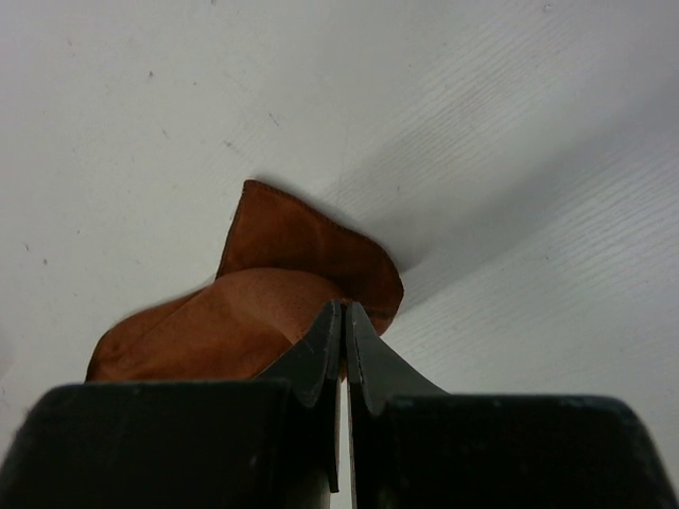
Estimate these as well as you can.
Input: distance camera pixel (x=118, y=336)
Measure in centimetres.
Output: 41 cm
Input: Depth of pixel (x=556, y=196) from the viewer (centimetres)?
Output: 23 cm
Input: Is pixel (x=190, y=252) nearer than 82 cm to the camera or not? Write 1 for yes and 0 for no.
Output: 1
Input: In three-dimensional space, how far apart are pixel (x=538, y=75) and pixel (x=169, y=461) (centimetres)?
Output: 25 cm
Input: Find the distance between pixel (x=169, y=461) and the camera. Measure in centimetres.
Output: 3 cm
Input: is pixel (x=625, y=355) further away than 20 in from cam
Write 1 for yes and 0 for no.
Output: 0
